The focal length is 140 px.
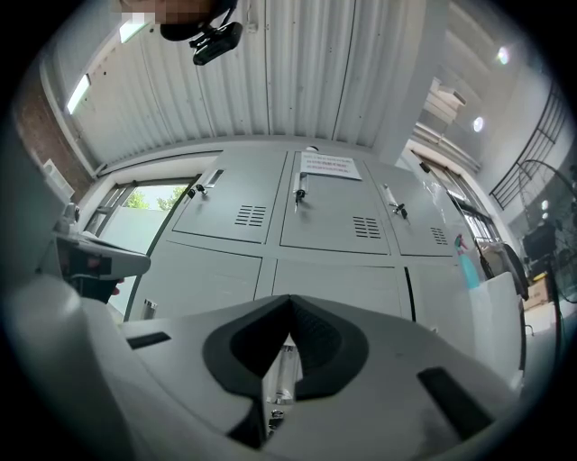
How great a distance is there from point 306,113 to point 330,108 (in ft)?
0.858

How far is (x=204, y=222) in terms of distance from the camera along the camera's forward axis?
1.031 ft

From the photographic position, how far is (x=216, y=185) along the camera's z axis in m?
0.395

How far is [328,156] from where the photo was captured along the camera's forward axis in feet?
1.666

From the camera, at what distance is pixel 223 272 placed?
0.822ft

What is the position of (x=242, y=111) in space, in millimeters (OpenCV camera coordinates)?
(-525, -1290, 1189)

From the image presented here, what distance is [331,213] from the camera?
0.341 meters

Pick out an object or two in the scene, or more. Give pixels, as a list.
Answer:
- door [416, 232]

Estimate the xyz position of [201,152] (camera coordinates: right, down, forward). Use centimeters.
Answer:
(-111.0, -94.7, 141.6)

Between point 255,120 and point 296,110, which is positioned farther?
point 255,120

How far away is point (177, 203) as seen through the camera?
127.2 centimetres

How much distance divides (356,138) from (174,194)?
248.0cm

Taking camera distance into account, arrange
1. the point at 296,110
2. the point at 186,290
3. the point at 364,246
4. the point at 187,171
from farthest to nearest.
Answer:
the point at 187,171 > the point at 296,110 > the point at 364,246 > the point at 186,290

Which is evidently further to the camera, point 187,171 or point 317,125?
point 187,171

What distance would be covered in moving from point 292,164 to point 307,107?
4.035 ft

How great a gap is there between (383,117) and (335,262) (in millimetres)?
1746

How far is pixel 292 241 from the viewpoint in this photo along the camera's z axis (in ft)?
0.965

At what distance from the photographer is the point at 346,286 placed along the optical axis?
24.2cm
